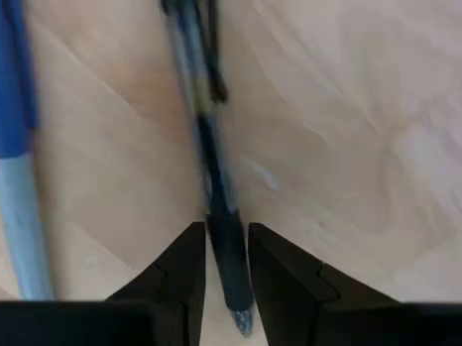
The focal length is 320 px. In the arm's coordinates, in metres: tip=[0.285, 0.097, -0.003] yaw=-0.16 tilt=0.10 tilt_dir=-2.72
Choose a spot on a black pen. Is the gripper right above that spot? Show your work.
Black pen: pixel (205, 139)
Where the gripper would land: (224, 228)
Offset right in the image ≈ -0.007 m
Offset up in the image ≈ 0.031 m
Image right, in the arm's axes = (cos(yaw), sin(yaw)) = (cos(-0.16), sin(-0.16)) = (0.987, -0.159)
Image up, in the arm's axes = (-sin(yaw), cos(yaw)) = (0.159, 0.987)
Move = offset right * image right + offset up * image up = -0.007 * (0.987, -0.159) + 0.031 * (0.159, 0.987) = (-0.002, 0.032) m
Target = tip + move = (0.285, 0.097) + (-0.002, 0.032) = (0.283, 0.129) m
Distance to move = sqrt((-0.002)^2 + 0.032^2) = 0.032 m
Lined up (within 0.02 m)? 0.032 >= 0.02, so no
